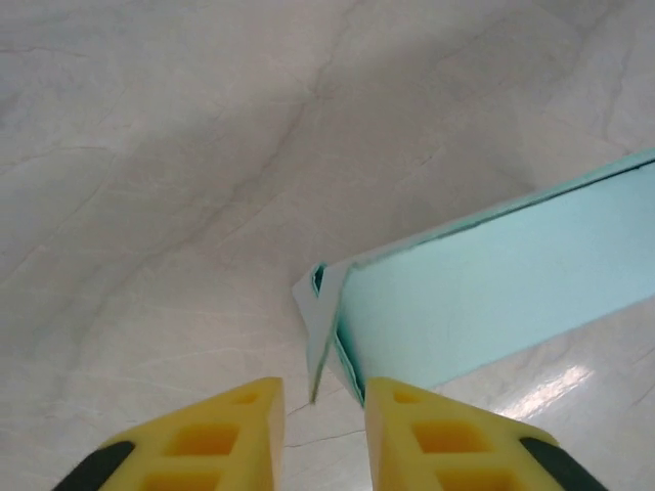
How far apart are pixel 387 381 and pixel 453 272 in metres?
0.043

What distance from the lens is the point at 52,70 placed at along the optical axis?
0.714 feet

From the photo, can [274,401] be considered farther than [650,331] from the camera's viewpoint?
No

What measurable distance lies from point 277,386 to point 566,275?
90 mm

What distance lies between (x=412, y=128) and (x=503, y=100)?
59 mm

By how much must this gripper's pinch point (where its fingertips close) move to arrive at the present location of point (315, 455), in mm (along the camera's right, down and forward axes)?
(-4, 72, 111)

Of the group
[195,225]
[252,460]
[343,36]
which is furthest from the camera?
[343,36]

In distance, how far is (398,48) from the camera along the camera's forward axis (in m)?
0.237

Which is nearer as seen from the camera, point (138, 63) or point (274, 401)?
point (274, 401)

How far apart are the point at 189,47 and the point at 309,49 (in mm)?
68

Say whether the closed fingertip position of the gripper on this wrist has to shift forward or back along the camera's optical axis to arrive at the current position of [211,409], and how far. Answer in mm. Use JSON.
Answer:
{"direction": "back", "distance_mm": 19}

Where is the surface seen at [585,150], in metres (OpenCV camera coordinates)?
(0.159, -0.058, 0.239)

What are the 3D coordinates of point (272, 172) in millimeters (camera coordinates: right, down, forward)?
(-27, -41, 221)

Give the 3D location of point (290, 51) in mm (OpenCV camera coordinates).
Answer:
(-18, -113, 231)

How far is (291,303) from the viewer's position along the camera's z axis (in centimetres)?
21.3

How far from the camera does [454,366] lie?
115 mm

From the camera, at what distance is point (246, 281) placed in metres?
0.212

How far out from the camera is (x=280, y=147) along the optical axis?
22.3 centimetres

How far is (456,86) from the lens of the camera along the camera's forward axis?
0.777 ft

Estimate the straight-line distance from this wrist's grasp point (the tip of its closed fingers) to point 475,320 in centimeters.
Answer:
5.1

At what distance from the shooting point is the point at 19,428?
19.4cm

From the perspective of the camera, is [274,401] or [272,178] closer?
[274,401]

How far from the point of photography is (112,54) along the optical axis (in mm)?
221

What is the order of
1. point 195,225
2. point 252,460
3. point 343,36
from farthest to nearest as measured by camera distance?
1. point 343,36
2. point 195,225
3. point 252,460

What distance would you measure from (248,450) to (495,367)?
0.631 ft

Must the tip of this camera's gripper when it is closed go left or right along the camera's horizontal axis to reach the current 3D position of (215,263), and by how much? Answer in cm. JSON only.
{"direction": "left", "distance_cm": 5.7}

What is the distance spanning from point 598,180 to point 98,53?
0.807 feet
